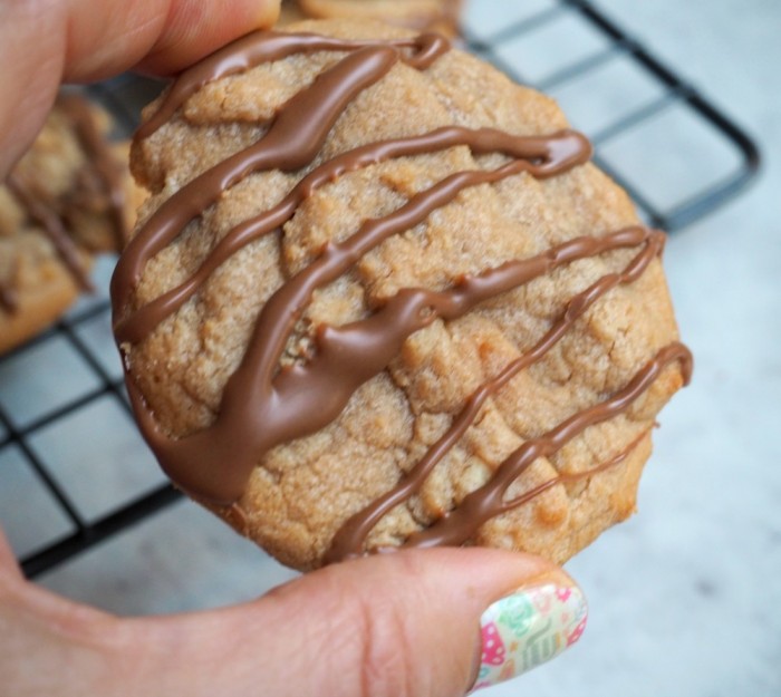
The span of the cookie located at (388, 301) from edge to edge is 7.0 cm.
The depth of the cookie located at (388, 301) is 15.8 cm.
